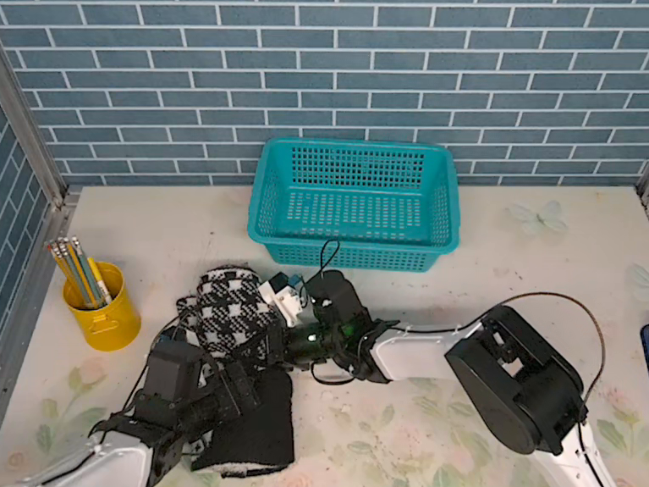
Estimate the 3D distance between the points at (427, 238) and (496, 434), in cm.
55.0
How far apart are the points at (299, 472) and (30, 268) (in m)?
0.65
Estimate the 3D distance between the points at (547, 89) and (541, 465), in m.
0.70
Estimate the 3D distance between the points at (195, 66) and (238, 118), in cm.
12.8
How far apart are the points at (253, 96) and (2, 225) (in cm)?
48.6
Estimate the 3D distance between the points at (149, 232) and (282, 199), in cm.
25.9
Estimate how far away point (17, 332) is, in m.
1.06
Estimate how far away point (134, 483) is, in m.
0.61
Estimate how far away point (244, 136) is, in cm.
117.1
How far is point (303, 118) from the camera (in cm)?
113.9
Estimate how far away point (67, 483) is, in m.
0.52
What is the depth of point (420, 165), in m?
1.18
